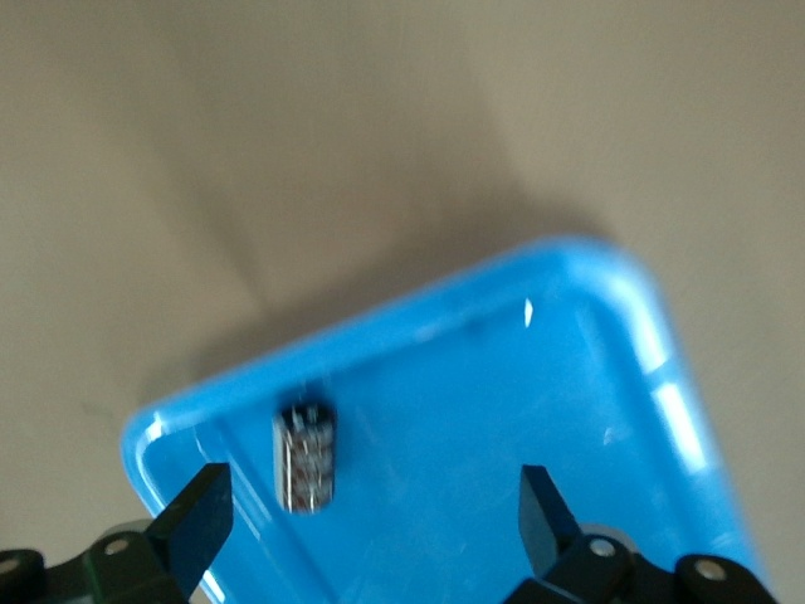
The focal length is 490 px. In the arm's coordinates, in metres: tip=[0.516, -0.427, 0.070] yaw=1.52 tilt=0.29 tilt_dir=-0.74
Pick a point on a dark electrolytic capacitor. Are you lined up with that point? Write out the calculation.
Dark electrolytic capacitor: pixel (306, 456)
Spot straight below the gripper: (412, 392)
Error right in the image ≈ -0.050 m
Error up in the image ≈ -0.030 m
Image right, in the arm's axes = (cos(yaw), sin(yaw)) = (cos(1.52), sin(1.52)) = (0.051, 0.999)
Image up, in the arm's axes = (-sin(yaw), cos(yaw)) = (-0.999, 0.051)
Move = error right × image right + error up × image up = -0.050 × (0.051, 0.999) + (-0.030) × (-0.999, 0.051) = (0.027, -0.051) m
Goal = tip + move = (0.516, -0.427) + (0.027, -0.051) = (0.543, -0.478) m
Distance to move = √(0.027² + (-0.051)²) = 0.058 m
Lined up (within 0.02 m)? 0.058 ≥ 0.02, so no
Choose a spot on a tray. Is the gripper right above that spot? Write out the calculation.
Tray: pixel (503, 404)
Spot straight below the gripper: (412, 392)
Error right in the image ≈ 0.043 m
Error up in the image ≈ -0.003 m
Image right, in the arm's axes = (cos(yaw), sin(yaw)) = (cos(1.52), sin(1.52)) = (0.051, 0.999)
Image up, in the arm's axes = (-sin(yaw), cos(yaw)) = (-0.999, 0.051)
Move = error right × image right + error up × image up = 0.043 × (0.051, 0.999) + (-0.003) × (-0.999, 0.051) = (0.005, 0.043) m
Goal = tip + move = (0.516, -0.427) + (0.005, 0.043) = (0.521, -0.384) m
Distance to move = √(0.005² + 0.043²) = 0.043 m
Lined up (within 0.02 m)? 0.043 ≥ 0.02, so no
